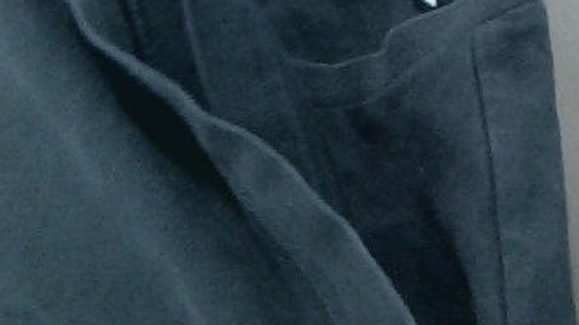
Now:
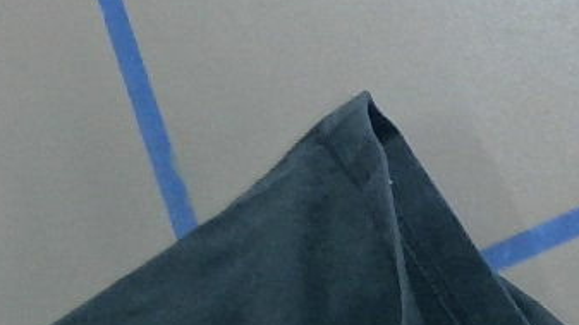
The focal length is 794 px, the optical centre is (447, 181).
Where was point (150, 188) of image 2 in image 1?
out of view
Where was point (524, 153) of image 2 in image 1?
out of view
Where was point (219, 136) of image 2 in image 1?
out of view
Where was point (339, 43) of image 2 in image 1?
out of view
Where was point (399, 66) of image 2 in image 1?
out of view
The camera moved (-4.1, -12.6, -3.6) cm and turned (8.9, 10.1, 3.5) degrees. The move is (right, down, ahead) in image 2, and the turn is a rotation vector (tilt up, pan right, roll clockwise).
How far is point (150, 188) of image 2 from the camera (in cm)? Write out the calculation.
Match in image 1: out of view, so can't triangulate
Depth ≈ 31.2 cm
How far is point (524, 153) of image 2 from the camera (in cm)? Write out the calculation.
Match in image 1: out of view, so can't triangulate
Depth ≈ 30.1 cm
